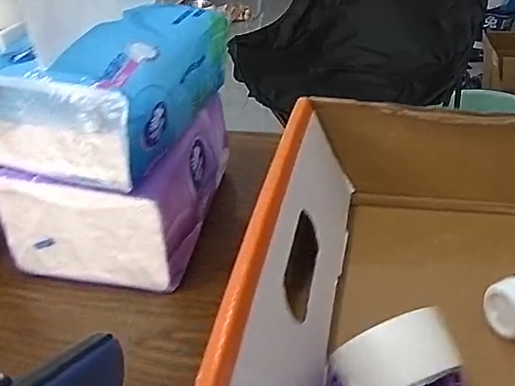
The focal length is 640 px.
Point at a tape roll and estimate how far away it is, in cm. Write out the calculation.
Position in the image: (405, 353)
Opposite edges: (340, 384), (449, 333)
Size in pixels = √((449 - 340)² + (384 - 333)²) = 120 px
True size ≈ 4.6 cm
Depth = focal length · true size / size in pixels = 640 · 4.6 / 120 = 24.5 cm
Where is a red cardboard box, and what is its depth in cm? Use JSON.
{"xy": [385, 210], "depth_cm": 39.4}
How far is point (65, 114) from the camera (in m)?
0.281
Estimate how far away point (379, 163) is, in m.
0.386
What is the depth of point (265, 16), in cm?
320.2
